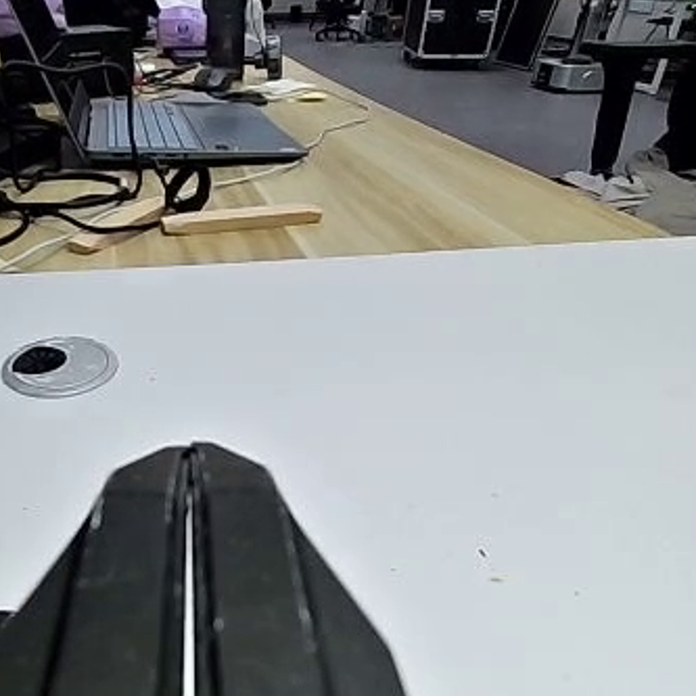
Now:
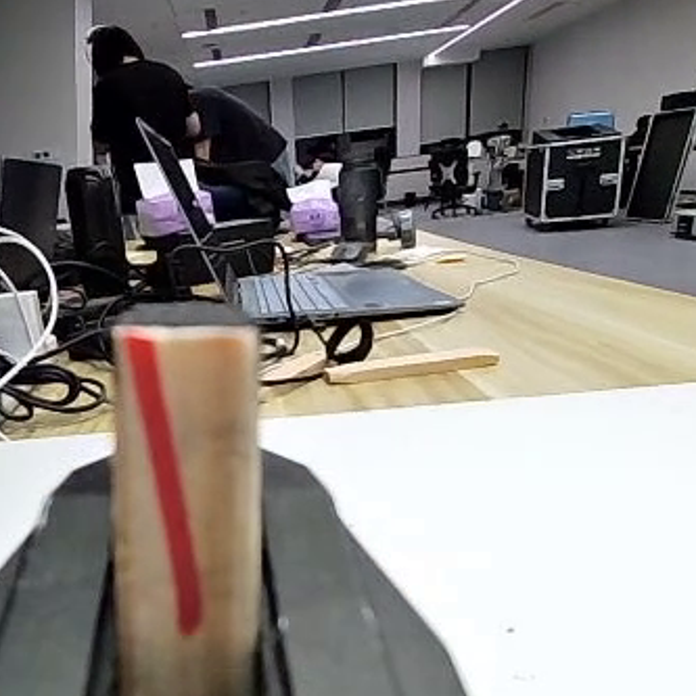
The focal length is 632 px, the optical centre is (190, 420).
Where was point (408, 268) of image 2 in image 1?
[267, 105]
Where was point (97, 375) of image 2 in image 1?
out of view
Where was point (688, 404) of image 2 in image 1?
[459, 272]
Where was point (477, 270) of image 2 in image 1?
[331, 114]
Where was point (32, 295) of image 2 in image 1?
out of view
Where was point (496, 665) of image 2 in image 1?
hidden
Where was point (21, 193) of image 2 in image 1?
out of view
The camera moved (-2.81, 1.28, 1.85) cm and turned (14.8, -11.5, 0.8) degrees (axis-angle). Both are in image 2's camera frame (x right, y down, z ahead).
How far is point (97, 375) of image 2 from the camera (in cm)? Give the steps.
Match in image 1: out of view, so can't triangulate
Depth by eye ~ 58.7 cm
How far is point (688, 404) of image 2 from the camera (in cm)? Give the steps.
Match in image 1: (459, 272)
Lens distortion: small
With the camera's turn undone = (459, 272) rotated by (-14.8, 11.5, -0.8) degrees = (613, 426)
Parallax in x = 613 - 688 = -75 px
Pixels from centre = 613 - 190 = 423 px
Depth = (focal length * move right - pixels from centre * move ahead) / parallax = (632 * (-2.81) - 423 * 1.85) / (-75) = (-1775.92 - 782.55) / (-75) = -2558.47 / (-75) = 34.1 cm
